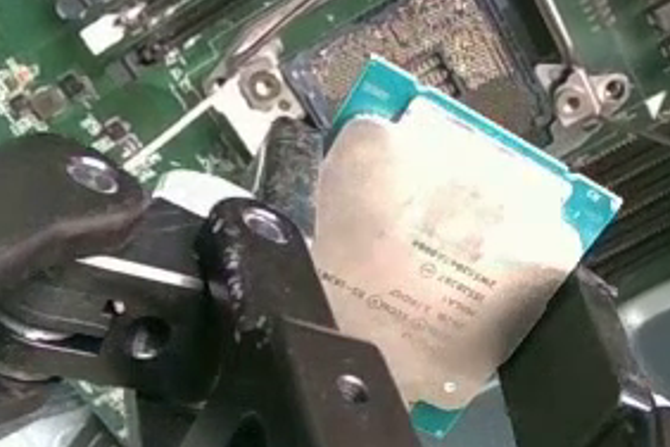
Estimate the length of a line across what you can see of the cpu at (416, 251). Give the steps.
Physical size ≈ 3.9 cm
Edges: (316, 190), (536, 323)
Apparent size = √((536 - 316)² + (323 - 190)²) = 257 px
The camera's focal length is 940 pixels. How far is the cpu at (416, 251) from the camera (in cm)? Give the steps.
Distance = focal length · physical size / apparent size = 940 · 3.9 / 257 = 14.3 cm
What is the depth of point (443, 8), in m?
0.249
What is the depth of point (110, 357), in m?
0.110
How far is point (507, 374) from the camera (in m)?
0.150
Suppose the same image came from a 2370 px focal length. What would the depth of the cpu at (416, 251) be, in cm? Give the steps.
Distance = focal length · physical size / apparent size = 2370 · 3.9 / 257 = 36.0 cm
